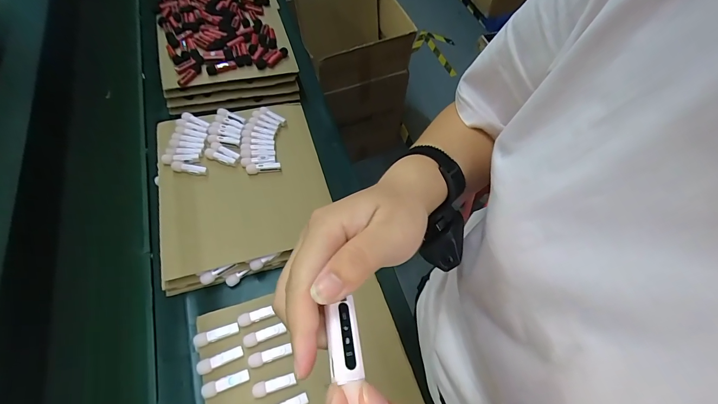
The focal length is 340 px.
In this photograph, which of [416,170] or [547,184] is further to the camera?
[416,170]

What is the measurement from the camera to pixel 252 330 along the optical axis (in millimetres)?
534

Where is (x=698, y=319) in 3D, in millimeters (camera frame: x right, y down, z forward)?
(150, 52, 152)

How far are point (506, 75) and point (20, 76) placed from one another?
4.380 ft

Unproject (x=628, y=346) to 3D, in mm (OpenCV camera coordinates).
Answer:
(136, 73, 173)

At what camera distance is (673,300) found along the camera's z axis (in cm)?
16.0

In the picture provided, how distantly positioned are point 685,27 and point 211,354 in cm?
60.1

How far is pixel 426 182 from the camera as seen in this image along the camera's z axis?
25.8 centimetres

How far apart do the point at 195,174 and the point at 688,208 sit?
2.203 feet

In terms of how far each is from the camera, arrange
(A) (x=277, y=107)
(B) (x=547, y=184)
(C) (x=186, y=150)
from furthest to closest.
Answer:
(A) (x=277, y=107) → (C) (x=186, y=150) → (B) (x=547, y=184)

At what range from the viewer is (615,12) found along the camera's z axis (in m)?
0.183

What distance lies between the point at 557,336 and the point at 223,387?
0.453m

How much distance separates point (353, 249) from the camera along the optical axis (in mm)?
177

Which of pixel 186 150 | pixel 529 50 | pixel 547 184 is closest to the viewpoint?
pixel 547 184

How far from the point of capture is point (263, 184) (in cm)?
66.4

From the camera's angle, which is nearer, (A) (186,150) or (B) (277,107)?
(A) (186,150)

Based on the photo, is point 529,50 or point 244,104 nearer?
point 529,50

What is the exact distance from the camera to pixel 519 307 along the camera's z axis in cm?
23.0

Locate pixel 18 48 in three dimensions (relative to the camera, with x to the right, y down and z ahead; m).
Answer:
(-1.035, -0.467, 1.041)

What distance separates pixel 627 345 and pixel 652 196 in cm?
7.6

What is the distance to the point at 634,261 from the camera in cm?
17.4

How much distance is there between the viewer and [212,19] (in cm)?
83.0

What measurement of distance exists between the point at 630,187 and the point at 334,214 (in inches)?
6.12
